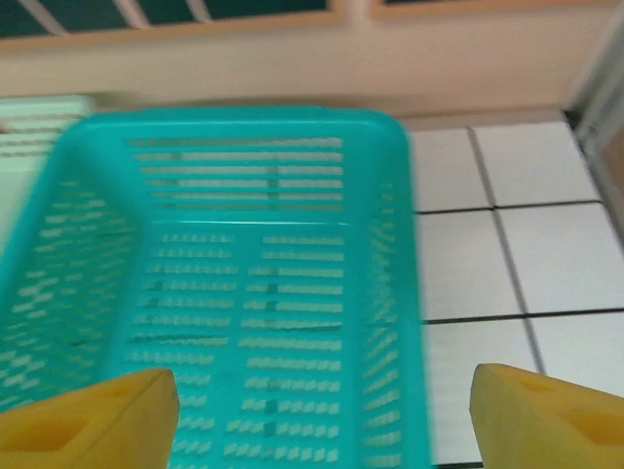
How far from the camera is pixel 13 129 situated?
39.2 centimetres

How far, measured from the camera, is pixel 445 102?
446 mm

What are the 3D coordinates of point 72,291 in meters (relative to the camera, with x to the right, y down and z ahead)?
(-0.174, 0.041, 0.310)

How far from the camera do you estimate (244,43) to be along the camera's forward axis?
1.243 ft

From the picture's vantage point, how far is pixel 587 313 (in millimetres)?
332

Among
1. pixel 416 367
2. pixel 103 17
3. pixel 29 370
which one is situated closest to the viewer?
pixel 416 367

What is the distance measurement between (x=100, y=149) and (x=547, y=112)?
434 mm

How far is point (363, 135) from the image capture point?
303mm

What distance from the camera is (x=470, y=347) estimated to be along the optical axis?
32.5 centimetres

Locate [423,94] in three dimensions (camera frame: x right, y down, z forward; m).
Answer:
(0.115, -0.144, 0.436)

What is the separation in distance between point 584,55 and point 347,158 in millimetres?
274

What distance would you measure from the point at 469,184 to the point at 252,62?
233 millimetres

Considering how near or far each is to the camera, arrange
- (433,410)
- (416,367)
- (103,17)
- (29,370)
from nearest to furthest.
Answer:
1. (416,367)
2. (29,370)
3. (433,410)
4. (103,17)

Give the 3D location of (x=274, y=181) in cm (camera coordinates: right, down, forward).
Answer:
(-3.0, -4.4, 34.8)

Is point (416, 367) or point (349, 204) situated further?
point (349, 204)

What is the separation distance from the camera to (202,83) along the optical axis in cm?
41.5

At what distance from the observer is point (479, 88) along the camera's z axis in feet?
1.42

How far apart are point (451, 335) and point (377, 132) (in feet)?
0.54

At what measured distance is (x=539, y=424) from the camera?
67 mm

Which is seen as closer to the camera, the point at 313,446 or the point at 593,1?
the point at 313,446

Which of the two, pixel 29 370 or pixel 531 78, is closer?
pixel 29 370

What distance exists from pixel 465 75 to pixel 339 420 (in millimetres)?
338
